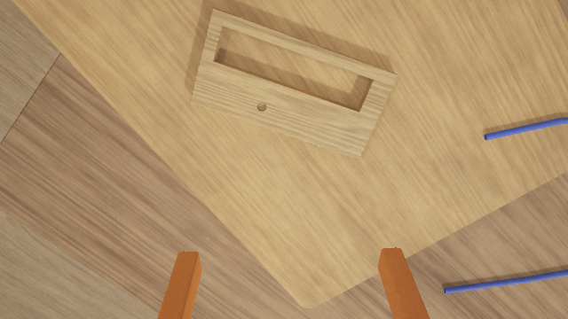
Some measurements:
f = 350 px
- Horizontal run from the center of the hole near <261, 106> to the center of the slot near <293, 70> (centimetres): 3.9
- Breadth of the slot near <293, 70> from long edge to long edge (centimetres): 2.8
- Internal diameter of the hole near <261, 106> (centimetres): 0.8
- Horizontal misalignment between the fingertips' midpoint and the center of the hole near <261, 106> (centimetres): 3.0
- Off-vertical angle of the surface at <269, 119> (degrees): 90
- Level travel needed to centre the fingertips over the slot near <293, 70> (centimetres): 4.2
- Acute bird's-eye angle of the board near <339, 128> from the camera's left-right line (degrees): 19
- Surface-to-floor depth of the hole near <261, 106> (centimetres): 0.4
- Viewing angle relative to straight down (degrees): 22
